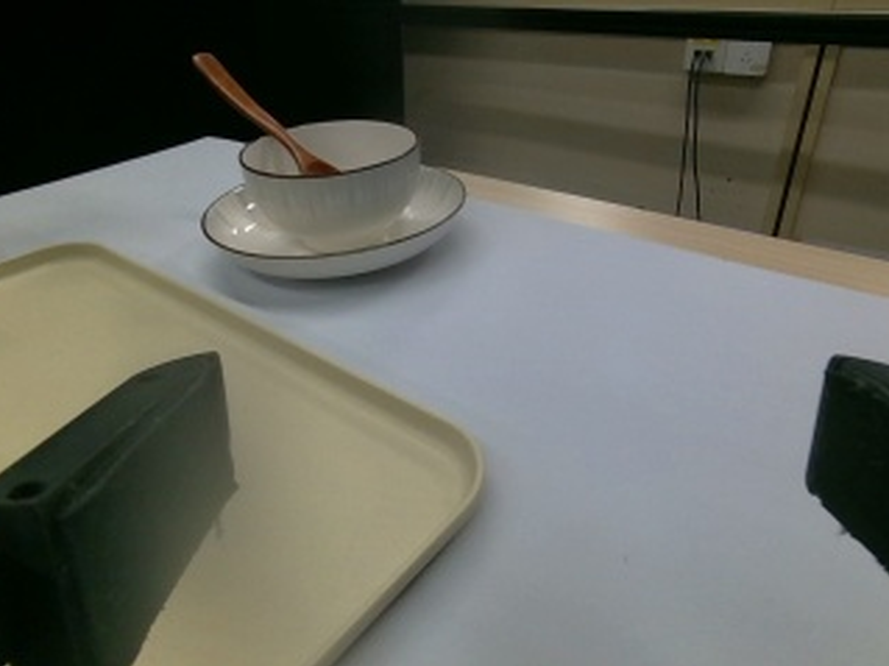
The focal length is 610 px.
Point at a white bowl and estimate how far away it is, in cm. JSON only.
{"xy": [338, 210], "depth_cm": 35.8}
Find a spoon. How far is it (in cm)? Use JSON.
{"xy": [305, 160], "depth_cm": 41.4}
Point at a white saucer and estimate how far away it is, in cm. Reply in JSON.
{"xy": [352, 260], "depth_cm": 35.4}
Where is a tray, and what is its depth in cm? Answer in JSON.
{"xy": [9, 341], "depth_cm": 33.6}
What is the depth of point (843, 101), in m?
1.245
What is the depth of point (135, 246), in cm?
44.5
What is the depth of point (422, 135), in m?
1.893
